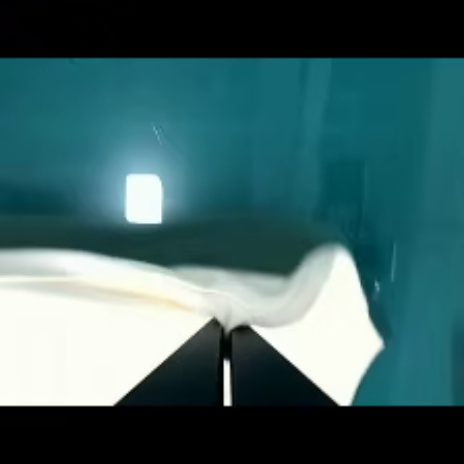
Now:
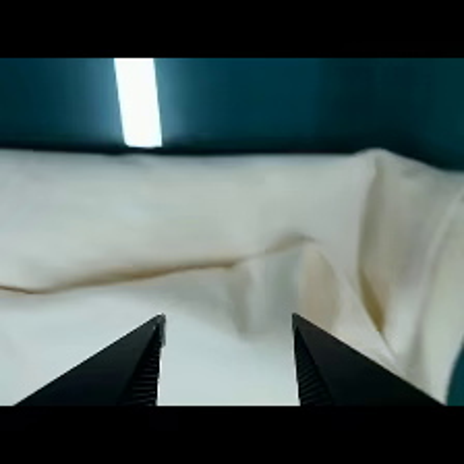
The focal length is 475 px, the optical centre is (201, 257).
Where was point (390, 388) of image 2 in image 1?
on the gripper
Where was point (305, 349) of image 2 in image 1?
on the gripper
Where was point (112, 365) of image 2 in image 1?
on the gripper
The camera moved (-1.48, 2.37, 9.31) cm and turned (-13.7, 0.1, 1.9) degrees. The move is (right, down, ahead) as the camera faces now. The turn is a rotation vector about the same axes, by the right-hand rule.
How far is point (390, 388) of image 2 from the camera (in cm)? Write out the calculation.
Same point in image 1: it moves with the camera, so can't triangulate
Estimated depth ≈ 11.4 cm
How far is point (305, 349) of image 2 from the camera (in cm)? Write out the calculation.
Same point in image 1: it moves with the camera, so can't triangulate
Estimated depth ≈ 16.3 cm
